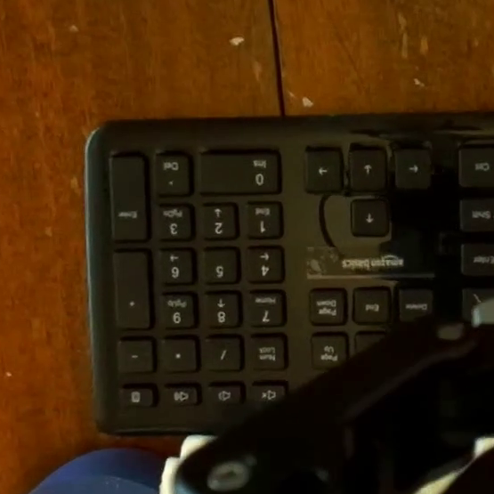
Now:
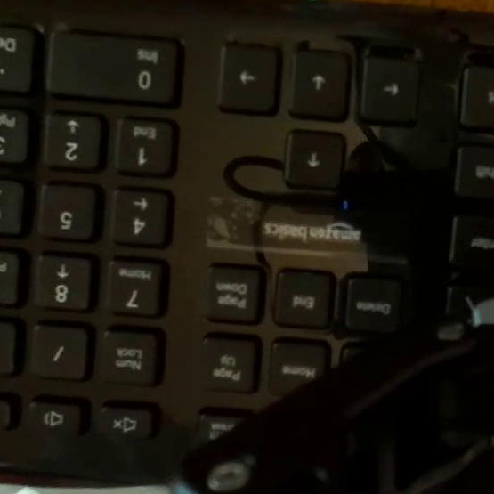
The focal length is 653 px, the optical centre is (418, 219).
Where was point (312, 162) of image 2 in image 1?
[369, 219]
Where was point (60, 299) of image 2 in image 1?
[221, 320]
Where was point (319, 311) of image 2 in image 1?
[383, 312]
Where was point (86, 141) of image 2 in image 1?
[227, 221]
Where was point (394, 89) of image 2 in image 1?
[415, 168]
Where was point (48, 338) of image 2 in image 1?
[215, 346]
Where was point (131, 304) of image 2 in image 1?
[265, 319]
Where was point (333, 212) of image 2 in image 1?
[384, 248]
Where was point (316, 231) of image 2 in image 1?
[375, 262]
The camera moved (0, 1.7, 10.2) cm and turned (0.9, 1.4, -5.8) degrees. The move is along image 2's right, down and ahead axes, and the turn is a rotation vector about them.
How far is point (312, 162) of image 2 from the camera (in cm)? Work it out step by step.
In image 1: (369, 219)
Lens distortion: small
Corrected for the turn = (369, 219) rotated by (-0.9, -1.4, 5.8) degrees = (353, 223)
Disparity in y = 223 − 162 = 61 px
Pixels from centre = 223 − 219 = 4 px
Depth = (focal length × move down − pixels from centre × move ahead) ÷ disparity = (653 × 1.7 − 4 × 10.2) ÷ 61 = (1110.1 − 40.8) ÷ 61 = 1069.3 ÷ 61 = 17.5 cm
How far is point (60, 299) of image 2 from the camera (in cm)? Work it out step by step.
In image 1: (221, 320)
Lens distortion: small
Corrected for the turn = (221, 320) rotated by (-0.9, -1.4, 5.8) degrees = (193, 310)
Disparity in x = 193 − 60 = 133 px
Pixels from centre = 193 − 418 = -225 px
Depth = (focal length × move right − pixels from centre × move ahead) ÷ disparity = (653 × 0 − (-225) × 10.2) ÷ 133 = (0 − (-2295)) ÷ 133 = 2295 ÷ 133 = 17.3 cm
